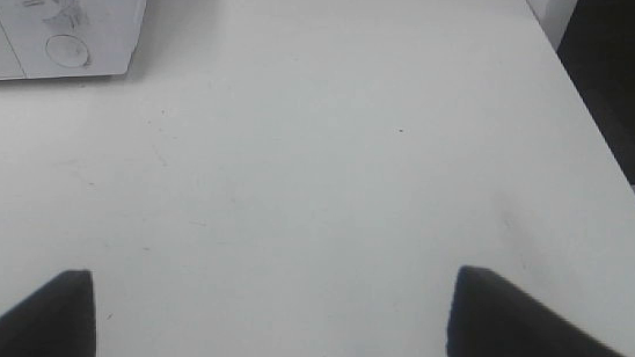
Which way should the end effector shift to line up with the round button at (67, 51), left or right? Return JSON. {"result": "left"}
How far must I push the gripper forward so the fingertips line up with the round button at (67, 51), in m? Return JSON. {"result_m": 0.408}
